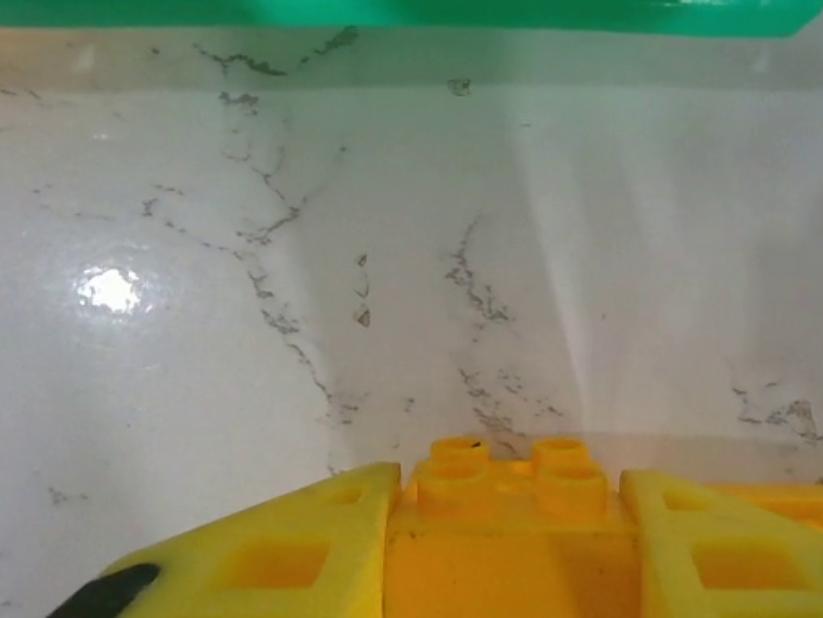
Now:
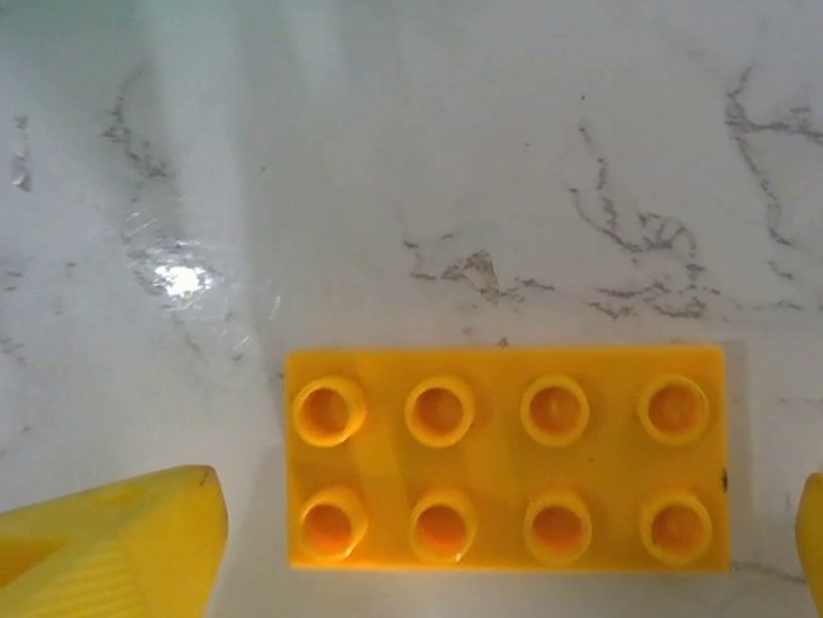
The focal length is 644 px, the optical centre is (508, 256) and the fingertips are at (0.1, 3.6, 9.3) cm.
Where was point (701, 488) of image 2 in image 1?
out of view
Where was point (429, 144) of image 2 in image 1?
[755, 301]
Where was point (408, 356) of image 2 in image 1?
[773, 502]
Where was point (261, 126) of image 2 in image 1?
[601, 277]
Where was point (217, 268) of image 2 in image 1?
[557, 408]
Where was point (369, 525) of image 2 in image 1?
out of view
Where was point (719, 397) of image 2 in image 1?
out of view
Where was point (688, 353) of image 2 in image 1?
out of view
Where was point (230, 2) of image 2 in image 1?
[573, 159]
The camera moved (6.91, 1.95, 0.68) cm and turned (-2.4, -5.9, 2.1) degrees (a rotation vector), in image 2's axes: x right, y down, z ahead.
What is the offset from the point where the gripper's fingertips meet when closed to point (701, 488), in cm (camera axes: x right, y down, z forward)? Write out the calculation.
Same point in image 1: out of view, so can't triangulate
Estimated depth ≈ 8.8 cm
Right of the camera = (x - centre x) × depth / focal length = (701 - 508) × 8.8 / 644 = 2.6 cm
Down from the camera = (y - centre y) × depth / focal length = (488 - 256) × 8.8 / 644 = 3.2 cm
Offset = (right, down, depth) - fingertips = (2.6, 3.2, 8.8) - (0.1, 3.6, 9.3) = (2.5, -0.4, -0.5) cm
Is that point where the fingertips would close? maybe
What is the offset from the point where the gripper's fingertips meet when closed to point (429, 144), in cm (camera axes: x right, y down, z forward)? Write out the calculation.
Same point in image 1: (755, 301)
Lens distortion: small
With the camera's turn undone = (755, 301) rotated by (2.4, 5.9, -2.1) degrees = (835, 265)
Parallax in x = 835 - 429 = 406 px
Pixels from centre = 835 - 508 = 327 px
Depth = (focal length × move right - pixels from centre × move ahead) / parallax = (644 × 6.91 - 327 × 0.68) / 406 = (4450.04 - 222.36) / 406 = 4227.68 / 406 = 10.4 cm
Right of the camera = (x - centre x) × depth / focal length = (429 - 508) × 10.4 / 644 = -1.3 cm
Down from the camera = (y - centre y) × depth / focal length = (144 - 256) × 10.4 / 644 = -1.8 cm
Offset = (right, down, depth) - fingertips = (-1.3, -1.8, 10.4) - (0.1, 3.6, 9.3) = (-1.4, -5.4, 1.1) cm
Is that point where the fingertips would close? no
